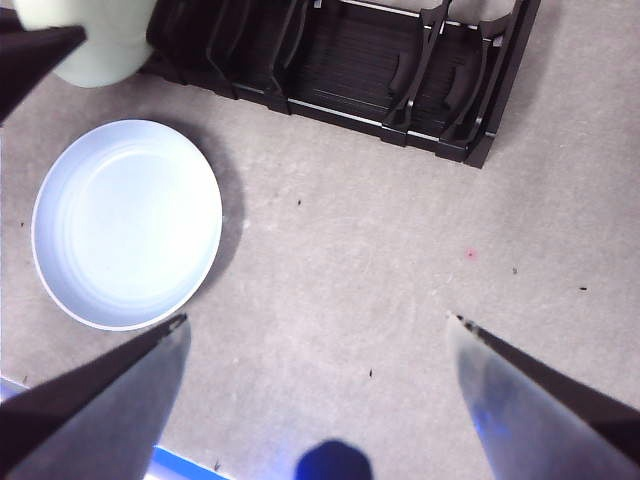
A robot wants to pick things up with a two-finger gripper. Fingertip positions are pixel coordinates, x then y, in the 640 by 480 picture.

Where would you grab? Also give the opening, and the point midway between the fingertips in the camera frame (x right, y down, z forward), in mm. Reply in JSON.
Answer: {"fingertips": [[40, 298], [66, 253]], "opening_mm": 53, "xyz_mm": [-276, 38, 456]}

